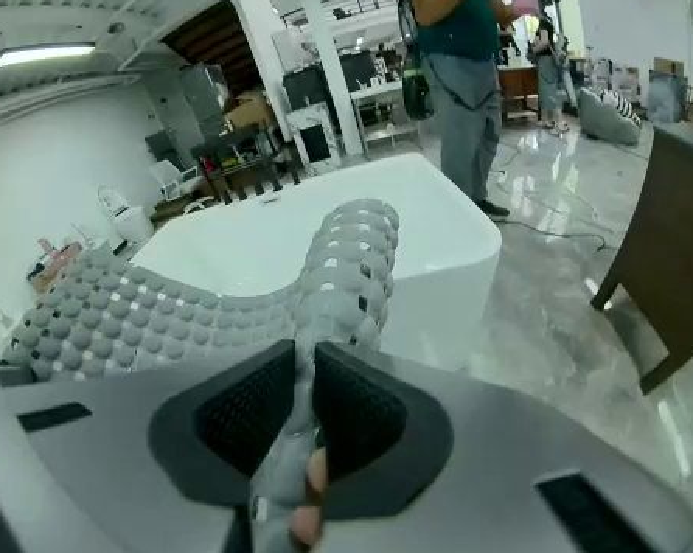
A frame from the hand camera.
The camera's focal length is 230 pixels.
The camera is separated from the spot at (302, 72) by 2.36 m.
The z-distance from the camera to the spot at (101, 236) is 2.31 m.
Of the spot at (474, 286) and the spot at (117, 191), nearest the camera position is the spot at (474, 286).
